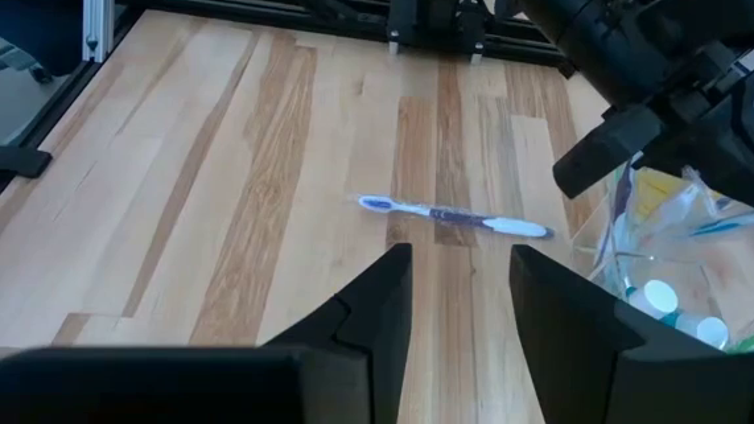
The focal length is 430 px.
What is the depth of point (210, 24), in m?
0.52
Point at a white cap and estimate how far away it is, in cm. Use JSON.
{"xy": [654, 299], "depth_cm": 27.3}
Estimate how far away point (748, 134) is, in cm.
23.8
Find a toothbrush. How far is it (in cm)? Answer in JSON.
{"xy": [378, 204], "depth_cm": 39.6}
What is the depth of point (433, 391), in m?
0.31
